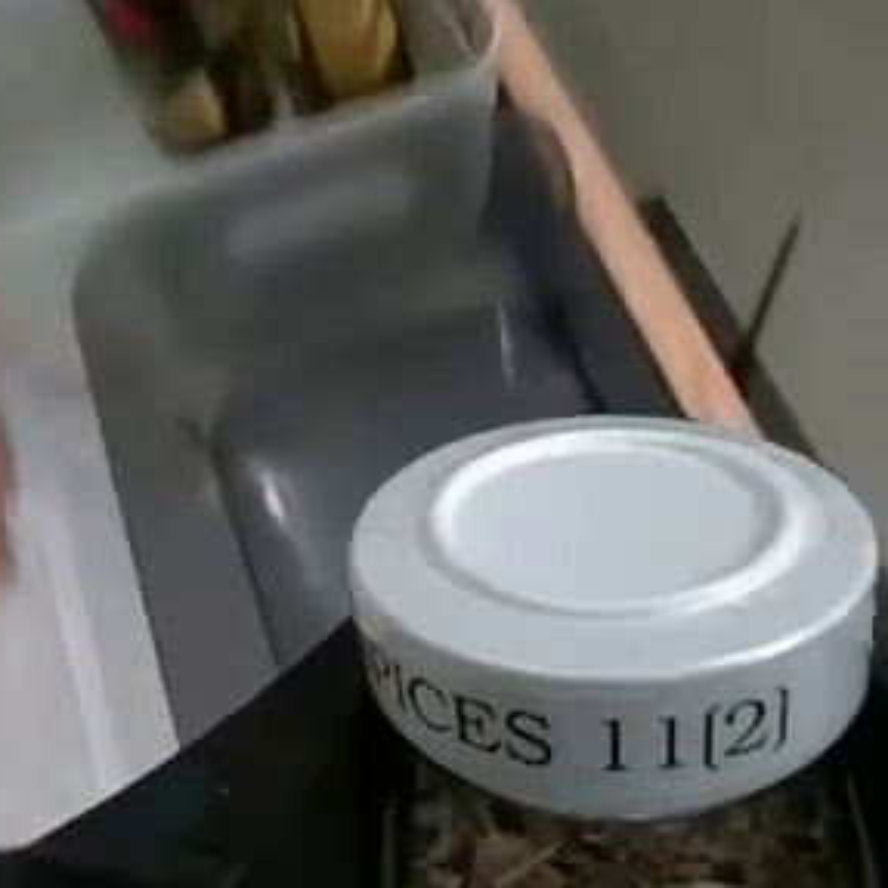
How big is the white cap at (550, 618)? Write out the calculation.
Real size ≈ 3.9 cm
Opposite edges: (357, 618), (870, 618)
Size in pixels = 870 - 357 = 513 px
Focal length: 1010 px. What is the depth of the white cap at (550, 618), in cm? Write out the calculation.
Depth = focal length * real size / size in pixels = 1010 * 3.9 / 513 = 7.7 cm
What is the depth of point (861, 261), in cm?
138.7
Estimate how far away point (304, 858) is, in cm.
6.7
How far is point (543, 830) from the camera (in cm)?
7.8
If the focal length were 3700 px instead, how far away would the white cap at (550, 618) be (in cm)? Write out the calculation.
Depth = focal length * real size / size in pixels = 3700 * 3.9 / 513 = 28.1 cm
